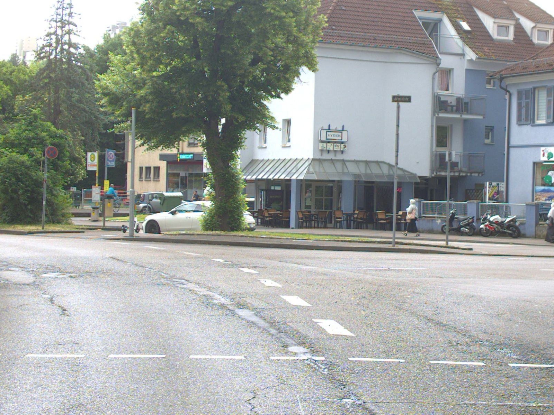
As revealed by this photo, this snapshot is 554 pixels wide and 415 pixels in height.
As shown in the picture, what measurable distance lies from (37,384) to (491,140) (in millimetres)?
53523

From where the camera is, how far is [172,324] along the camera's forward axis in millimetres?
13025

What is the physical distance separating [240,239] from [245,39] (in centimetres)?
717

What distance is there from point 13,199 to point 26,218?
0.99 metres

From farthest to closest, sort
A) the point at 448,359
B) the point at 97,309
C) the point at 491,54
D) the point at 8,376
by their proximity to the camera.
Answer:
1. the point at 491,54
2. the point at 97,309
3. the point at 448,359
4. the point at 8,376

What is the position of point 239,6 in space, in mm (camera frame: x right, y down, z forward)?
(-1044, -5621, 33293)

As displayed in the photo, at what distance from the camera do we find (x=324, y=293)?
17.5 m

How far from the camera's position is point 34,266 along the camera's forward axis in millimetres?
21952

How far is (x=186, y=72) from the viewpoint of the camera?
3834 cm

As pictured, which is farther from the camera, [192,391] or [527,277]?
[527,277]

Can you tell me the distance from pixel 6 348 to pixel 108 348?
94 cm

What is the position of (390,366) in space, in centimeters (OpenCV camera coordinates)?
(98, 137, 1030)

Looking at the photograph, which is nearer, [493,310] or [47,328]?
[47,328]

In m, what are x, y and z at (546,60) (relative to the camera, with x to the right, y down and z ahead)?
(12.17, -6.60, 53.35)

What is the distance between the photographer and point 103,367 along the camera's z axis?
989 cm

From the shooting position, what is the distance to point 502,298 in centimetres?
1780

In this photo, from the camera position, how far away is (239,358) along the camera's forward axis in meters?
10.5

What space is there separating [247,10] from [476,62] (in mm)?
27048

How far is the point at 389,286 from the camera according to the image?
1946 cm

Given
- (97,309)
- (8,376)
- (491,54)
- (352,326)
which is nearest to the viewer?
(8,376)

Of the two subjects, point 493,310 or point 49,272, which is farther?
point 49,272

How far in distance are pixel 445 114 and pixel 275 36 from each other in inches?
979

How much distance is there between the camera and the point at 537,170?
53345 mm
